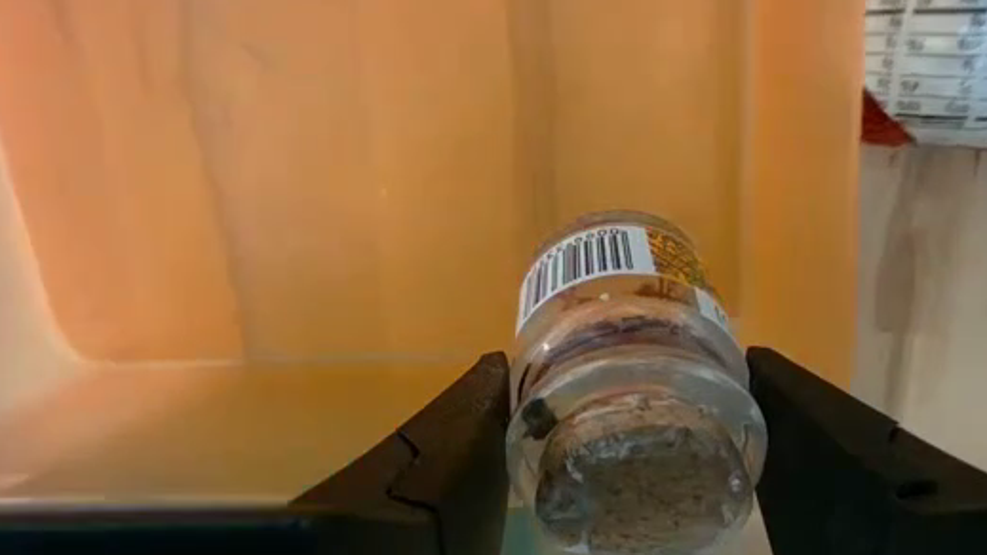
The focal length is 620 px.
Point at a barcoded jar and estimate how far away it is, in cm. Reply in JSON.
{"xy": [634, 436], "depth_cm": 7.9}
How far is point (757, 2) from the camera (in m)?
0.164
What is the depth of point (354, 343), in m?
0.203
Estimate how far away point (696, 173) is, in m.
0.178
